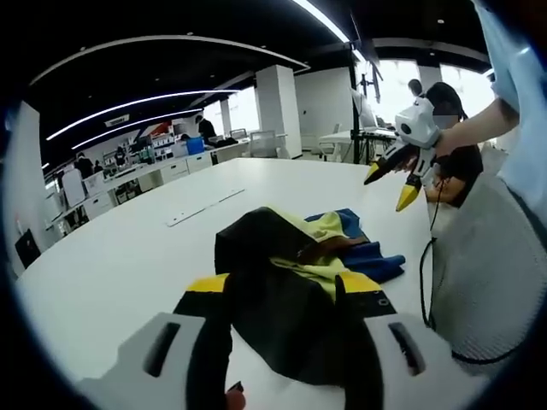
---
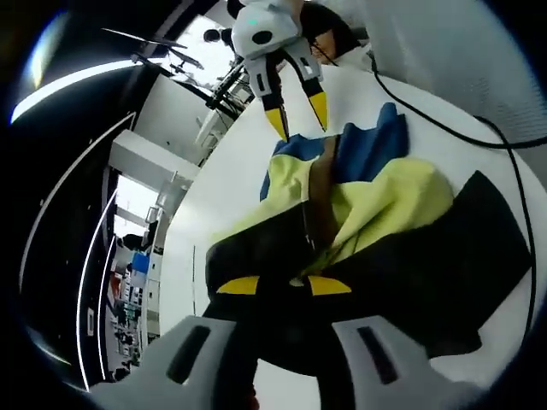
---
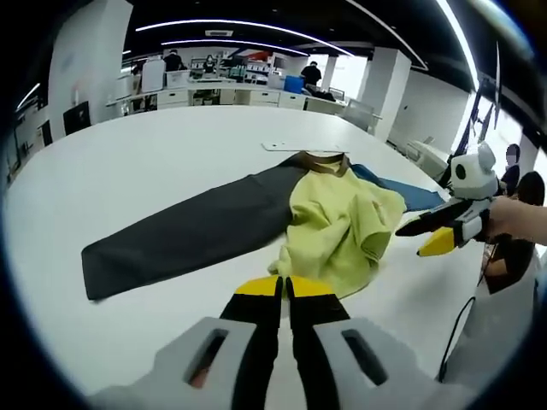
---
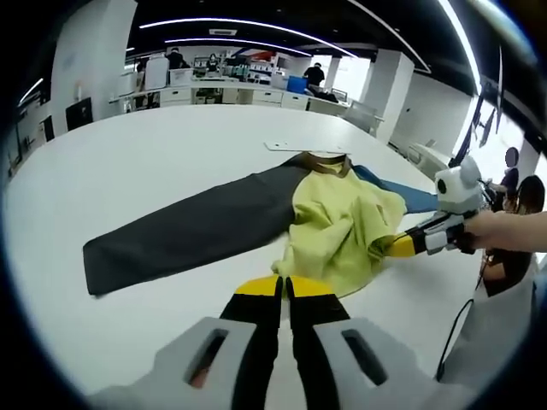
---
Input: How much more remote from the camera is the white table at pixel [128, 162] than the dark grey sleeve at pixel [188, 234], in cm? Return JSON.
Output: {"estimate_cm": 9.3}
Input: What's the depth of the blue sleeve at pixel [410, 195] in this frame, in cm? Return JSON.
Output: {"estimate_cm": 42.5}
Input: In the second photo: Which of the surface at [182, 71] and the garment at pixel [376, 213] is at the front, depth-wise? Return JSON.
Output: {"estimate": "garment at pixel [376, 213]"}
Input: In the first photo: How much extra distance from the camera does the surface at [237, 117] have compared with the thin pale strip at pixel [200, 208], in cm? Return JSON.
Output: {"estimate_cm": 512.6}
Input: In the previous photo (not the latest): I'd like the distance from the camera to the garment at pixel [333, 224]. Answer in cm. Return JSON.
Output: {"estimate_cm": 21.8}
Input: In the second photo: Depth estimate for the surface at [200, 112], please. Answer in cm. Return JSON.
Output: {"estimate_cm": 397.9}
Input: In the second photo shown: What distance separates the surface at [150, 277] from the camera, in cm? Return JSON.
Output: {"estimate_cm": 164.8}
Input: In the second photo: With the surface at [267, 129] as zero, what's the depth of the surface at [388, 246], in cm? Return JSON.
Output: {"estimate_cm": -29.9}
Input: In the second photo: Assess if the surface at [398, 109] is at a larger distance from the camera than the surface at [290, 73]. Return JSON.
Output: {"estimate": false}
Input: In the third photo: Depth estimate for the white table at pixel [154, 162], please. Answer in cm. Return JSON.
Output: {"estimate_cm": 31.9}
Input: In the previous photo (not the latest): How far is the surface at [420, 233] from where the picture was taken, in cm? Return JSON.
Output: {"estimate_cm": 20.6}
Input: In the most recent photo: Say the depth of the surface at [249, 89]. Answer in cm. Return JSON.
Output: {"estimate_cm": 194.7}
